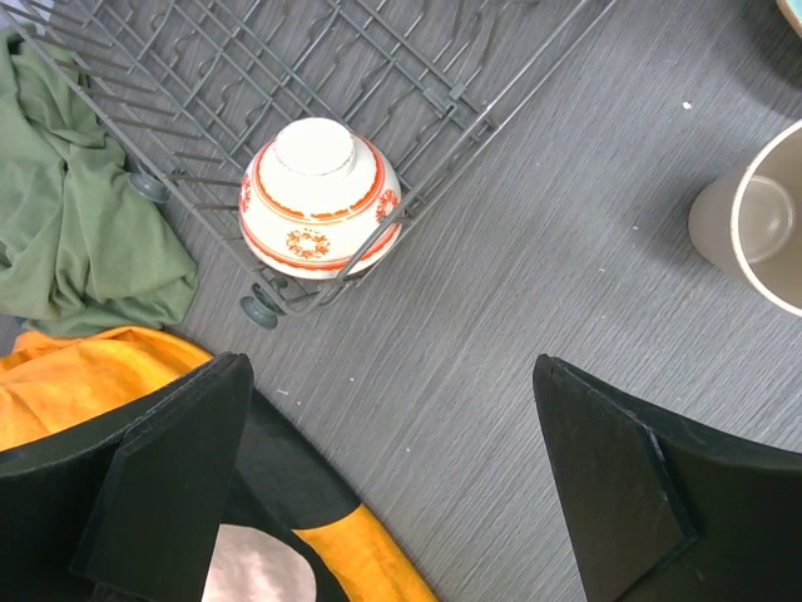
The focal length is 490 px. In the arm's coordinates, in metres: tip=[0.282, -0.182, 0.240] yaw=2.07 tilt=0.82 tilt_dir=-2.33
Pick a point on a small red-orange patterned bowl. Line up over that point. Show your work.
Small red-orange patterned bowl: at (318, 191)
Where the gripper would land: (491, 296)
Offset right in the picture ≈ -0.090 m
Offset up in the picture ≈ 0.069 m
Picture right, in the arm's axes = (cos(yaw), sin(yaw)) = (cos(2.07), sin(2.07)) = (-0.479, 0.878)
Picture up, in the arm's axes = (-sin(yaw), cos(yaw)) = (-0.878, -0.479)
Move = offset right * picture right + offset up * picture up = -0.090 * (-0.479, 0.878) + 0.069 * (-0.878, -0.479) = (-0.017, -0.112) m
Target = tip + move = (0.282, -0.182) + (-0.017, -0.112) = (0.265, -0.294) m
Distance to move = sqrt((-0.017)^2 + (-0.112)^2) = 0.113 m
Lined up to begin with (within 0.02 m)? 0.113 >= 0.02, so no
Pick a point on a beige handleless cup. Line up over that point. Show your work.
Beige handleless cup: at (767, 231)
Where the gripper would land: (491, 296)
Offset right in the picture ≈ 0.172 m
Offset up in the picture ≈ 0.046 m
Picture right, in the arm's axes = (cos(yaw), sin(yaw)) = (cos(2.07), sin(2.07)) = (-0.479, 0.878)
Picture up, in the arm's axes = (-sin(yaw), cos(yaw)) = (-0.878, -0.479)
Move = offset right * picture right + offset up * picture up = 0.172 * (-0.479, 0.878) + 0.046 * (-0.878, -0.479) = (-0.123, 0.129) m
Target = tip + move = (0.282, -0.182) + (-0.123, 0.129) = (0.159, -0.053) m
Distance to move = sqrt((-0.123)^2 + 0.129^2) = 0.178 m
Lined up to begin with (within 0.02 m)? 0.178 >= 0.02, so no
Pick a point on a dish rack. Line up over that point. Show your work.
Dish rack: at (196, 80)
Where the gripper would land: (491, 296)
Offset right in the picture ≈ -0.244 m
Offset up in the picture ≈ 0.175 m
Picture right, in the arm's axes = (cos(yaw), sin(yaw)) = (cos(2.07), sin(2.07)) = (-0.479, 0.878)
Picture up, in the arm's axes = (-sin(yaw), cos(yaw)) = (-0.878, -0.479)
Move = offset right * picture right + offset up * picture up = -0.244 * (-0.479, 0.878) + 0.175 * (-0.878, -0.479) = (-0.037, -0.298) m
Target = tip + move = (0.282, -0.182) + (-0.037, -0.298) = (0.245, -0.480) m
Distance to move = sqrt((-0.037)^2 + (-0.298)^2) = 0.300 m
Lined up to begin with (within 0.02 m)? 0.300 >= 0.02, so no
